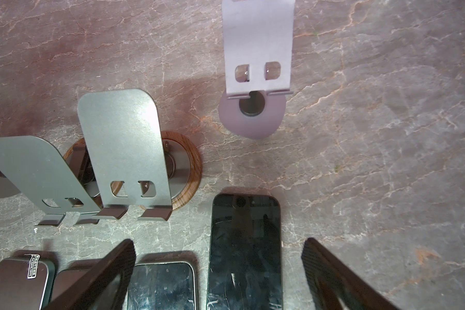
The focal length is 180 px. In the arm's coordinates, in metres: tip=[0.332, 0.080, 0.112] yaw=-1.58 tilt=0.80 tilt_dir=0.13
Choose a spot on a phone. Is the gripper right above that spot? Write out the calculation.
Phone: at (245, 226)
Spot straight below the gripper: (227, 232)
Gap right in the picture: about 0.019 m
Gap up in the picture: about 0.005 m
Picture right, in the arm's axes = (cos(yaw), sin(yaw)) = (cos(-1.58), sin(-1.58)) = (-0.009, -1.000)
Picture up, in the arm's axes = (-sin(yaw), cos(yaw)) = (1.000, -0.009)
Move = gap right * picture right + gap up * picture up = 0.019 * (-0.009, -1.000) + 0.005 * (1.000, -0.009) = (0.005, -0.019) m
Goal = tip + move = (0.332, 0.080) + (0.005, -0.019) = (0.337, 0.061) m
Length of the move = sqrt(0.005^2 + (-0.019)^2) = 0.01965 m
Lined up (within 0.02 m)? 0.01965 < 0.02, so yes
